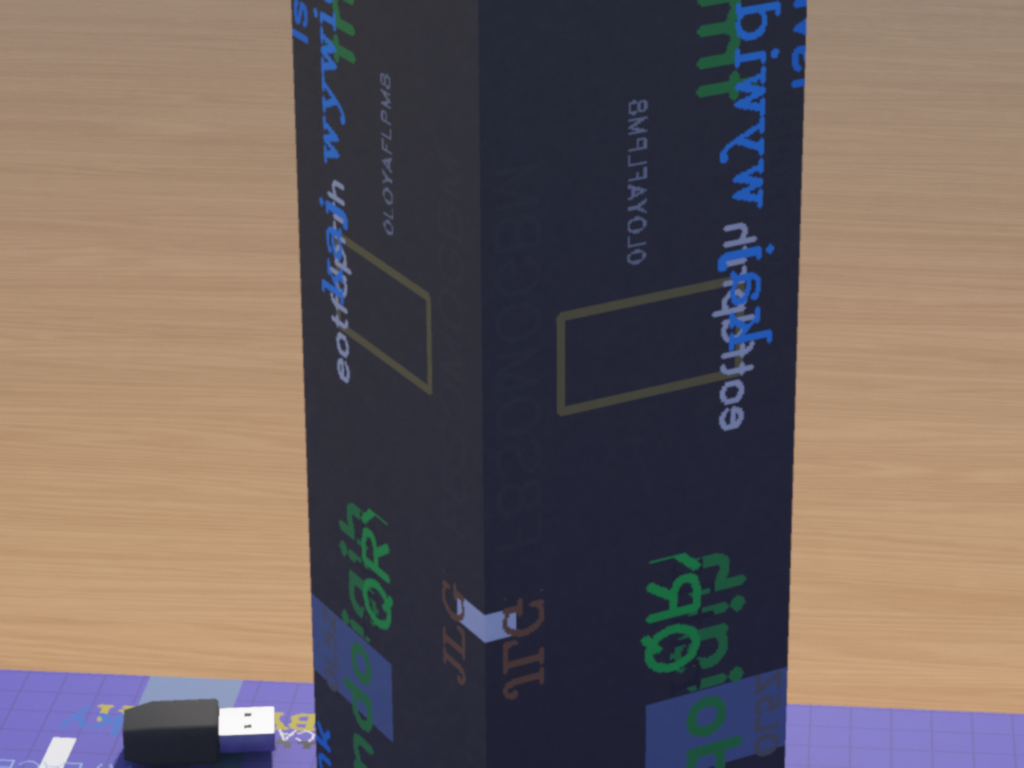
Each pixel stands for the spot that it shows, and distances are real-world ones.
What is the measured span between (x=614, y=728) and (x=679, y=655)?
0.02 m

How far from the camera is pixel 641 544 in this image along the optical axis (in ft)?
1.96

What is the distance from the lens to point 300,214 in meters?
0.62

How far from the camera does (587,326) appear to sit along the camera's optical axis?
573 millimetres

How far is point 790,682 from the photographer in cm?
253.2

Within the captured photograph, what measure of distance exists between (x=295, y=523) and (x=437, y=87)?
2.25m

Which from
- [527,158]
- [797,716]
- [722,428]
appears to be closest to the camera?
[527,158]

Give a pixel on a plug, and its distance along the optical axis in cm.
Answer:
[194,732], 70.4 cm

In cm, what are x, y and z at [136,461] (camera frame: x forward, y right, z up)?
(291.9, -33.0, -6.8)

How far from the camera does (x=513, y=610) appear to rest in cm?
58.7

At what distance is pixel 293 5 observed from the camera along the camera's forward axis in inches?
23.84

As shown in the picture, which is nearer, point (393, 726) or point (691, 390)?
point (691, 390)

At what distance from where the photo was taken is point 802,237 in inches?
135.05

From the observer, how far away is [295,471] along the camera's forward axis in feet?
9.51

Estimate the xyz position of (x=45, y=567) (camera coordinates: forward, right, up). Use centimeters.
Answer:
(272.4, -38.3, -15.1)

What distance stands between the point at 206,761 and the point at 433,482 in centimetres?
14.0

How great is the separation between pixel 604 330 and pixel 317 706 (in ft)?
0.41

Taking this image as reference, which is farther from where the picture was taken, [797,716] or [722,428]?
[797,716]
